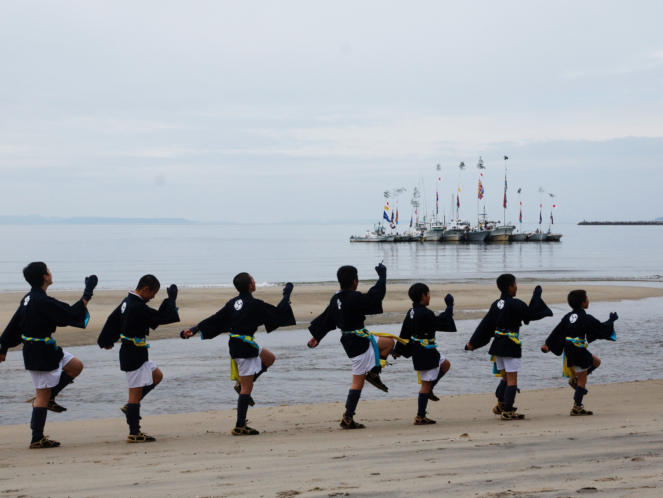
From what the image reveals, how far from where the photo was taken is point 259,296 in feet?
78.1

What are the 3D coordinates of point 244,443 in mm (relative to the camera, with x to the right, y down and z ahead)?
(-887, 1988, 5900)

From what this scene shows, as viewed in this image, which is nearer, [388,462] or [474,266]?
[388,462]

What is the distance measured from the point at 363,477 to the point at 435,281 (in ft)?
88.7

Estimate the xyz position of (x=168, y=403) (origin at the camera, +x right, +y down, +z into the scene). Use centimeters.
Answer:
(-240, 227, 851)

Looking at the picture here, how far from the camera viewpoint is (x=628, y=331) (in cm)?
1502

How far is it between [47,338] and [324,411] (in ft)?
11.7

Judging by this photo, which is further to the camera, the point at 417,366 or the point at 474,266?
the point at 474,266

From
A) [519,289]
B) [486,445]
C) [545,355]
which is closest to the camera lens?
[486,445]

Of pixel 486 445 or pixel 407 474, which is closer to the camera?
pixel 407 474

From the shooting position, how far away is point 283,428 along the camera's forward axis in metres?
6.82

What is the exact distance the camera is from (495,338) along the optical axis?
6.86 m

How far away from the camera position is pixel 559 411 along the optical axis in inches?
296

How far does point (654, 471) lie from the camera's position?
4218mm

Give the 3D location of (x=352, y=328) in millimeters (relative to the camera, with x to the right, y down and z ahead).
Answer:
(239, 911, 6590)

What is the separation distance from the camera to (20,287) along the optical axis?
2971 centimetres

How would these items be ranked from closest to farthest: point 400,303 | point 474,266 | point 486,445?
point 486,445
point 400,303
point 474,266

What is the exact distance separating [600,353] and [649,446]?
7.68 metres

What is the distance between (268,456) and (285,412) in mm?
2571

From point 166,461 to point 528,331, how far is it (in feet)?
38.7

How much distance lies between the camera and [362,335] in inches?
259

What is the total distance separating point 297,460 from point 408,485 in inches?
49.1

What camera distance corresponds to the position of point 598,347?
12.9m
